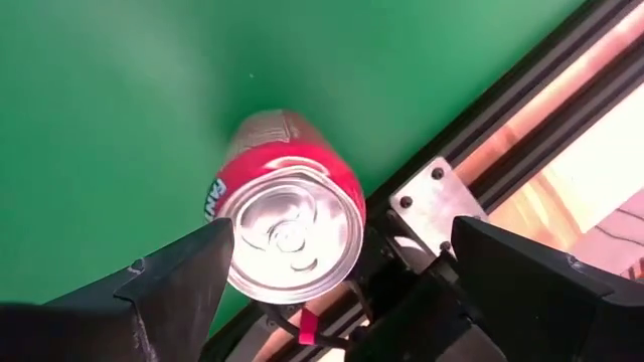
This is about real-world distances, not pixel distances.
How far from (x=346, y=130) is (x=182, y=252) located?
0.181 meters

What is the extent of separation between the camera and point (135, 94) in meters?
0.210

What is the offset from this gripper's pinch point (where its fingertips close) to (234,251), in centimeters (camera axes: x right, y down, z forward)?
(-4.4, 0.8, 1.6)

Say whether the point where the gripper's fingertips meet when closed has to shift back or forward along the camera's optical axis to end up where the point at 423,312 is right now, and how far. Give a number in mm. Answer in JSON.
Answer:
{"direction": "forward", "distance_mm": 28}

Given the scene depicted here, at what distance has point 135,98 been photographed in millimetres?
211

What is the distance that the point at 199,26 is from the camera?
20.4 centimetres

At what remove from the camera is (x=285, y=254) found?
13.0cm

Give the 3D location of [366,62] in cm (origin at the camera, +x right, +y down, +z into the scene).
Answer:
(3.2, -8.4, 22.9)

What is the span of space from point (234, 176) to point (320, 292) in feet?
0.193

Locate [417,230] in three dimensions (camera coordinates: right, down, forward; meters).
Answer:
(0.071, 0.036, 0.239)

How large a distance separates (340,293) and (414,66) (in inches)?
7.75

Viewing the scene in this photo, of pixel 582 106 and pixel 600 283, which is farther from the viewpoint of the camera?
pixel 582 106

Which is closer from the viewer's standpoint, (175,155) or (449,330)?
(449,330)

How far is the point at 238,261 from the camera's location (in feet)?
0.416

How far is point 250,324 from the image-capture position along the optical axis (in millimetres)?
264

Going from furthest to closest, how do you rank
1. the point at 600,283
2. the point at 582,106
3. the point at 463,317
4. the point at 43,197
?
the point at 582,106, the point at 43,197, the point at 463,317, the point at 600,283

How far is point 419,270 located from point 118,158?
0.687ft

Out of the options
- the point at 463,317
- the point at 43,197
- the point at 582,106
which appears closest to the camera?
the point at 463,317

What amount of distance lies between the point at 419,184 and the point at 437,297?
0.125 metres

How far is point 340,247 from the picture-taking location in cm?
13.4

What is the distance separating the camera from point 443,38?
0.765 ft

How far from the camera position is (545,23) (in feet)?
0.802

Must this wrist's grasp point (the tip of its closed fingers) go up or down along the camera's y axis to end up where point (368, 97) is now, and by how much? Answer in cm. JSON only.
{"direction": "up", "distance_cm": 8.0}

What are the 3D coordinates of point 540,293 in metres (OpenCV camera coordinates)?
(0.048, 0.024, 0.071)

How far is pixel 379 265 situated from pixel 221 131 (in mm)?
139

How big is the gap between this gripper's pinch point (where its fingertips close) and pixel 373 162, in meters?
0.153

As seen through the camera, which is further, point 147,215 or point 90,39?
point 147,215
